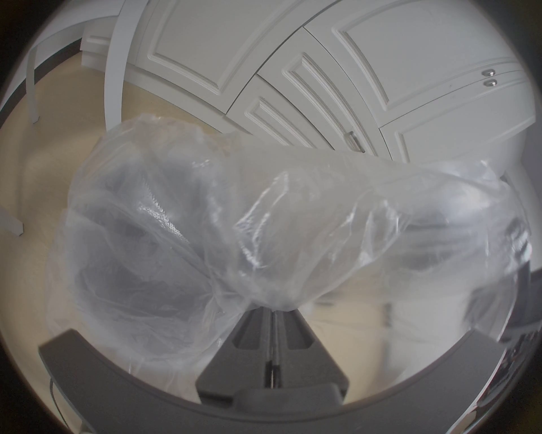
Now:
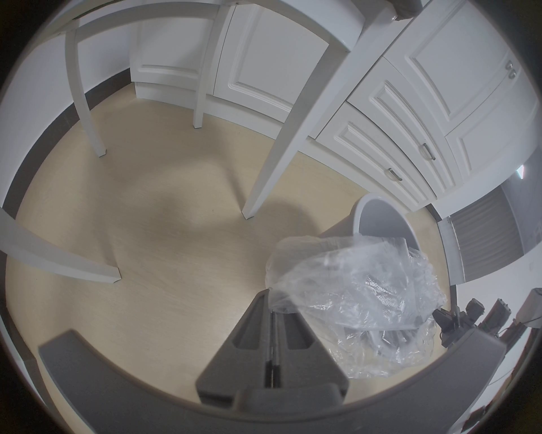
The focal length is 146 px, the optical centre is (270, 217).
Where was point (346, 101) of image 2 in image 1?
[256, 73]
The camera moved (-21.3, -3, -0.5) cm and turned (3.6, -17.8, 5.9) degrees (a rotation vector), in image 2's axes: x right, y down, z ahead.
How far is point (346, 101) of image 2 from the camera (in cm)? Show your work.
In image 1: (256, 73)
Lens distortion: too large to triangulate
Estimated depth ~ 34.6 cm
